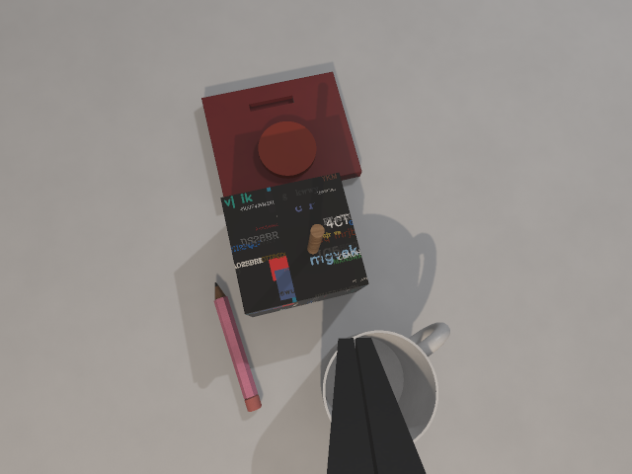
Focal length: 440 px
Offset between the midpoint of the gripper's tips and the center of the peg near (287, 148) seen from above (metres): 0.151
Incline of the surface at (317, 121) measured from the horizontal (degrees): 0
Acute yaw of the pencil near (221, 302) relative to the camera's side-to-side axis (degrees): 70
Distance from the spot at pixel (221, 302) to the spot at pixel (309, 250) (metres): 0.091
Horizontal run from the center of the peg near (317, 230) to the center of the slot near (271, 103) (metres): 0.135
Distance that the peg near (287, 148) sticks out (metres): 0.007
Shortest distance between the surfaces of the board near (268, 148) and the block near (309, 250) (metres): 0.011
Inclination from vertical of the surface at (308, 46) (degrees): 90
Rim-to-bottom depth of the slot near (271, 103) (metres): 0.005
